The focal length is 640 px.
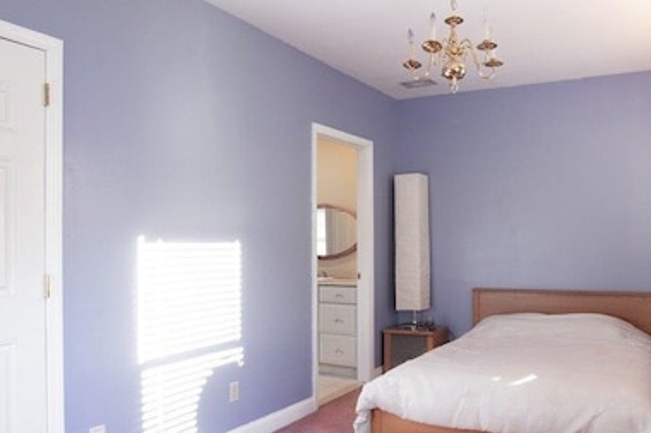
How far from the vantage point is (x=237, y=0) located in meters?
3.61

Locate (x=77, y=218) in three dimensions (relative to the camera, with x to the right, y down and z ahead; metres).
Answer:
(-1.07, 0.01, 2.84)

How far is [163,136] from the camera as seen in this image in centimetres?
331

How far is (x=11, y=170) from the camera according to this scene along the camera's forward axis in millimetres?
2585

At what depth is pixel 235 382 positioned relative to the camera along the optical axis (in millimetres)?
3762

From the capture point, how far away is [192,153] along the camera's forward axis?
3508 mm

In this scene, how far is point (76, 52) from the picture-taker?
2.87 m

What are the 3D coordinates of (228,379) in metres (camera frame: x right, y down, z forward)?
(-0.55, 0.94, 3.71)

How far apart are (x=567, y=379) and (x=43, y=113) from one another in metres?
2.75

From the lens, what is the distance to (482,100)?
5.52 metres

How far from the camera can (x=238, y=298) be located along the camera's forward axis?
12.6 ft

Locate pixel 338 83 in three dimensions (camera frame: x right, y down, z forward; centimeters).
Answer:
(11, -102, 496)

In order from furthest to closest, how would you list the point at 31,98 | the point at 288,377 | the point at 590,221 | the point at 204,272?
the point at 590,221 > the point at 288,377 > the point at 204,272 > the point at 31,98

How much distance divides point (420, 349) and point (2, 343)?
3.55 m

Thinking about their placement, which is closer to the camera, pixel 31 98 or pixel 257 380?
pixel 31 98

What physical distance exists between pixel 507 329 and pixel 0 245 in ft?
11.1

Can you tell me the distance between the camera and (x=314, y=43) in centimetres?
433

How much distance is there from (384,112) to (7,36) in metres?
3.59

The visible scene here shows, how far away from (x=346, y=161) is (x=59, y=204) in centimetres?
399

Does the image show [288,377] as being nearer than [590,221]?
Yes

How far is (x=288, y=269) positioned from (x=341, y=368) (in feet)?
5.43

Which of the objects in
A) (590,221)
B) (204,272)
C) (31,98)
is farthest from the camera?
(590,221)

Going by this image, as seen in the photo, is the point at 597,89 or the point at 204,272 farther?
the point at 597,89
